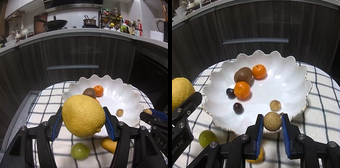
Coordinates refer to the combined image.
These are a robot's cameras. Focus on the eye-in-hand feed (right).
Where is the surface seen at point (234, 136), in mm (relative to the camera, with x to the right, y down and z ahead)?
(-56, 125, 225)

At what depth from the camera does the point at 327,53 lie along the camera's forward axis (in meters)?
0.685

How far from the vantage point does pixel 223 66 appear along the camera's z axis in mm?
336

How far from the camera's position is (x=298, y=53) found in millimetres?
778

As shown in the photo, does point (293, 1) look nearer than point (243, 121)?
No

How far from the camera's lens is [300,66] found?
27.0 centimetres

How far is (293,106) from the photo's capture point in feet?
0.769

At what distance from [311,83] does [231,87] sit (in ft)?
0.783

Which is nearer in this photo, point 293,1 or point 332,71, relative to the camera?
point 293,1

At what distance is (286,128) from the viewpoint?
85mm

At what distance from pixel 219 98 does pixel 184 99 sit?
0.184 meters

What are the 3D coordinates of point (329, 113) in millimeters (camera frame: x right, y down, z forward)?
(194, 80, 219)

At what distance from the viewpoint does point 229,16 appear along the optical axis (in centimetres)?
69.1

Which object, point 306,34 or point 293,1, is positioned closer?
point 293,1

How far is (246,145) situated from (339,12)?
0.876 m

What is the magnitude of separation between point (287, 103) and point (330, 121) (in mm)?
127

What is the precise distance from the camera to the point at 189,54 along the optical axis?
3.029ft
